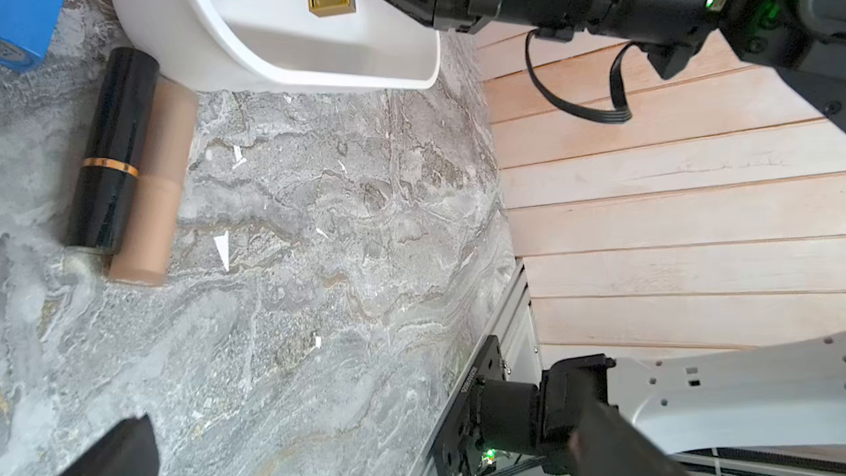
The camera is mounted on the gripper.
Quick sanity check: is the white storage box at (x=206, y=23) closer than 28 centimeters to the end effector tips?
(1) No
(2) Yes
(2) Yes

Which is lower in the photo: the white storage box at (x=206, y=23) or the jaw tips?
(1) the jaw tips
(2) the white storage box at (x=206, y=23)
(1) the jaw tips

